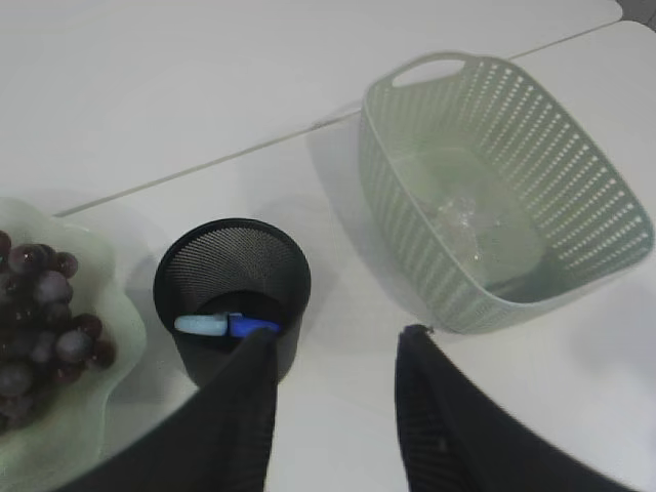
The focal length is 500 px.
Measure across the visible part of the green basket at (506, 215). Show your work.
True span ≈ 16.9 cm
Edges: (387, 242), (581, 129)
Span in pixels = √((581 - 387)² + (242 - 129)²) = 225 px
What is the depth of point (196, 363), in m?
0.274
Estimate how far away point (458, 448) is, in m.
0.071
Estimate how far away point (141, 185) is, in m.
0.414
